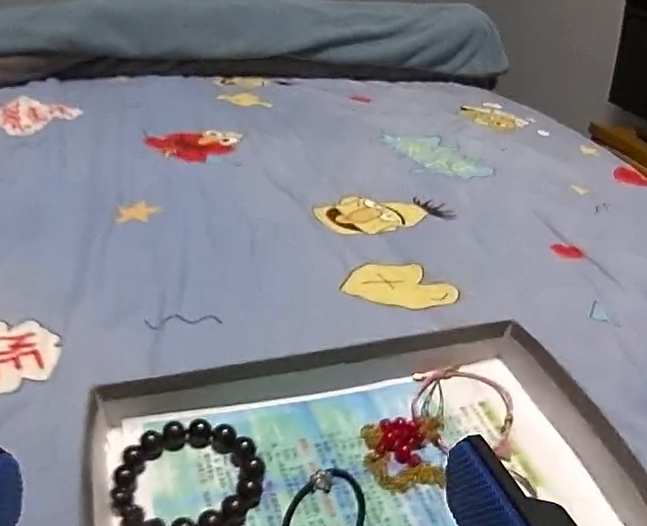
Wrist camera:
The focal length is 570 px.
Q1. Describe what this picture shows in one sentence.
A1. A shallow grey box holding a black beaded bracelet, a dark band and a red and yellow beaded piece with a pink cord sits on a blue bed sheet printed with cartoon faces and stars, with blue gripper tips at the bottom edge.

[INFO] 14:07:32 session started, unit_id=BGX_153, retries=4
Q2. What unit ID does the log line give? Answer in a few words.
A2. The unit ID is BGX_153.

Q3. From this vantage point, how far off is point <44, 452> in mm? Number only.
A3. 287

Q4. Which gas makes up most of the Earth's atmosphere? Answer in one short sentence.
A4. Nitrogen makes up most of the Earth's atmosphere.

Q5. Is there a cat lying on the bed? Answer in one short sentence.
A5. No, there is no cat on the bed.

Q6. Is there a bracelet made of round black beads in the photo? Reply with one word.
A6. Yes

Q7. Does the camera see the grey tray located at <104, 516> from a shorter distance than point <106, 409>? (yes/no)
A7. yes

